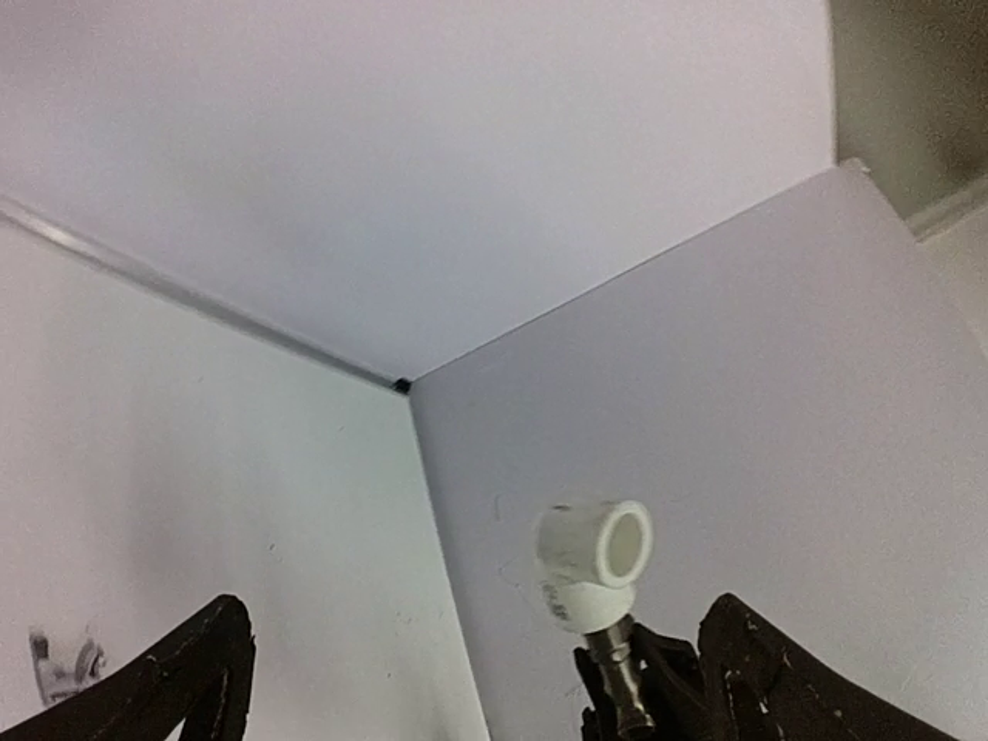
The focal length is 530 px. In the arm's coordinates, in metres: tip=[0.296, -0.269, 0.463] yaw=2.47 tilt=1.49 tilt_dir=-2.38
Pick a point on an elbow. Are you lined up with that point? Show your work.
Elbow: pixel (593, 558)
Where the gripper would land if lowered vertically: left of the picture
Gap right in the picture ≈ 0.068 m
Gap up in the picture ≈ 0.054 m
Picture right, in the arm's axes = (cos(yaw), sin(yaw)) = (cos(2.47), sin(2.47)) = (-0.783, 0.622)
Picture up, in the arm's axes = (-sin(yaw), cos(yaw)) = (-0.622, -0.783)
Move = gap right · picture right + gap up · picture up = 0.068 · (-0.783, 0.622) + 0.054 · (-0.622, -0.783) = (-0.087, 0.000) m
New position = tip + move = (0.296, -0.269) + (-0.087, 0.000) = (0.209, -0.269) m
Distance to move = √((-0.087)² + 0.000²) = 0.087 m
Lined up (within 0.02 m)? 0.087 ≥ 0.02, so no
